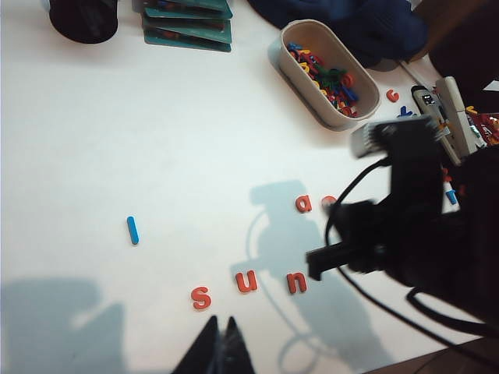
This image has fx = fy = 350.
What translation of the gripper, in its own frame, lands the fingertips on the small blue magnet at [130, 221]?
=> 13.4 cm left, 14.7 cm down, 26.4 cm forward
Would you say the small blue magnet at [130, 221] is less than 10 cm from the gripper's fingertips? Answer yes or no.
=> no
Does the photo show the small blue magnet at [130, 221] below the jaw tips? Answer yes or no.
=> no
